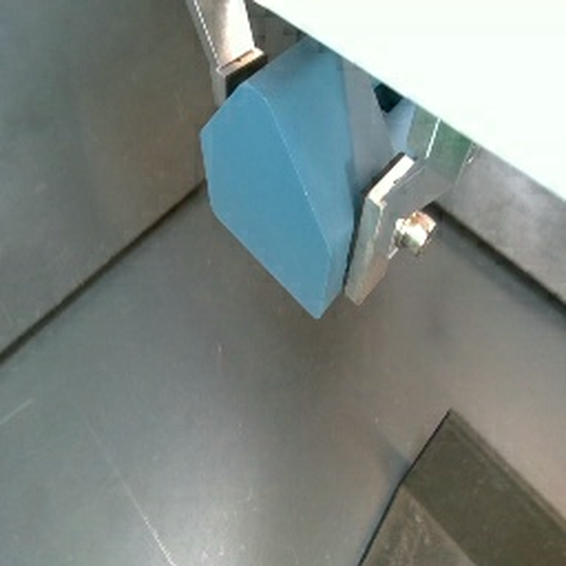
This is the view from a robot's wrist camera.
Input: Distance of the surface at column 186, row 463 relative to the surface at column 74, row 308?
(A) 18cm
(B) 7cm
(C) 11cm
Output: (C) 11cm
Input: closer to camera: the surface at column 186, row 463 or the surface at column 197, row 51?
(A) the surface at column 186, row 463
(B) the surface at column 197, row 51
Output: (A) the surface at column 186, row 463
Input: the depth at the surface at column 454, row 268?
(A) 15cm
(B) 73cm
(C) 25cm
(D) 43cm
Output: (C) 25cm
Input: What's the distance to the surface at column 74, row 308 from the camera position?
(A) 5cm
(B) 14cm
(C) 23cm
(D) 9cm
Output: (C) 23cm
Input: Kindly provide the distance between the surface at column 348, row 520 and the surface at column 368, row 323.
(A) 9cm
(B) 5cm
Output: (A) 9cm
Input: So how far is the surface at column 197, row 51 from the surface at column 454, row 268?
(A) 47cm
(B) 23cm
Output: (B) 23cm
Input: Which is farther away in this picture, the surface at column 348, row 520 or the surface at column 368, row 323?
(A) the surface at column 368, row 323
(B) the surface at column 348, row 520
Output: (A) the surface at column 368, row 323
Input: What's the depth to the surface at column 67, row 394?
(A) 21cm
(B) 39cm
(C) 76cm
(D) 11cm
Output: (A) 21cm
